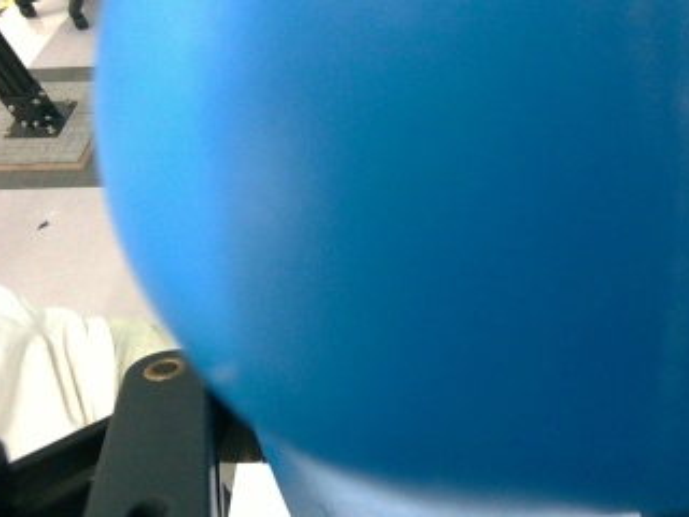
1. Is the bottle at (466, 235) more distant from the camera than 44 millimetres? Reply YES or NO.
YES
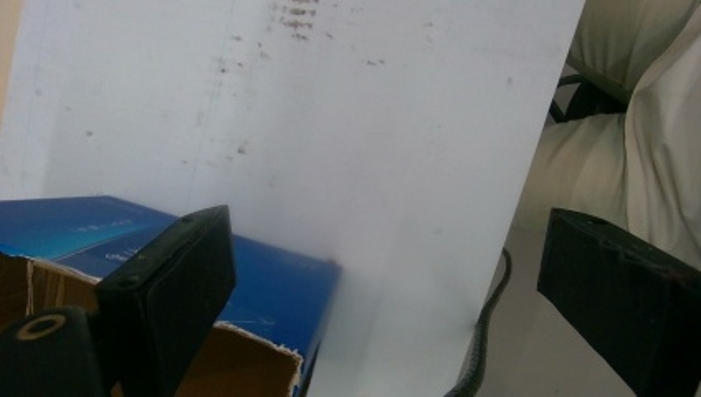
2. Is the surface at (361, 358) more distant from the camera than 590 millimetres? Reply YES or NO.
NO
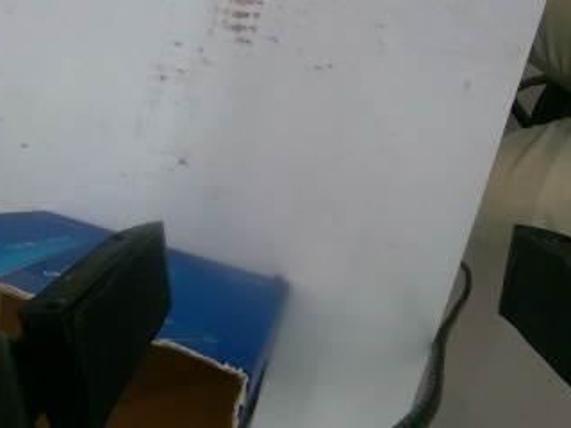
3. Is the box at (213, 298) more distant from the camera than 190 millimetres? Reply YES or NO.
YES
